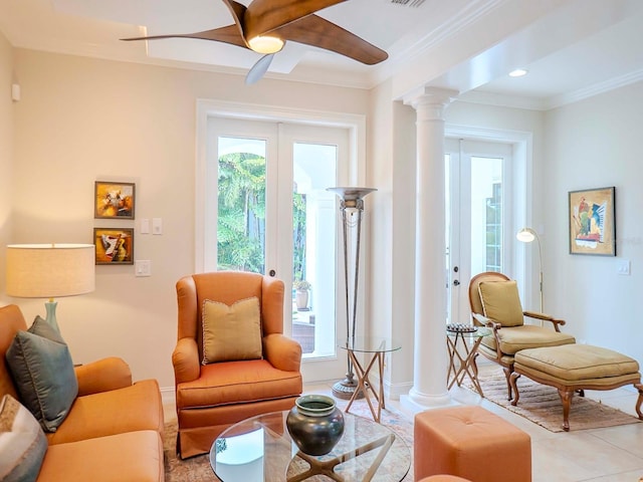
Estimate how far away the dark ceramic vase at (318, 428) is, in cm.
179.9
